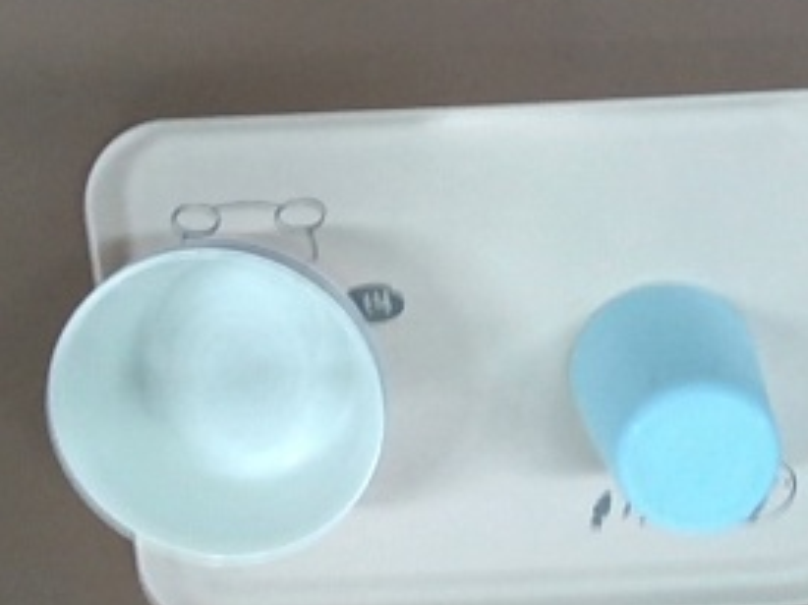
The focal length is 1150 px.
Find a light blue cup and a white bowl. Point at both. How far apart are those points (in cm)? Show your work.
Light blue cup: at (662, 370), depth ~ 39.1 cm
White bowl: at (216, 385), depth ~ 44.6 cm
Offset across the image ~ 16.5 cm
Depth offset = 44.6 - 39.1 = 5.5 cm
Straight-line distance = sqrt(offset across the image**2 + depth offset**2) = sqrt(16.5**2 + 5.5**2) = 17.4 cm
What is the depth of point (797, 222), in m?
0.443
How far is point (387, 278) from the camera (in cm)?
45.0
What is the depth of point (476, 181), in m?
0.439
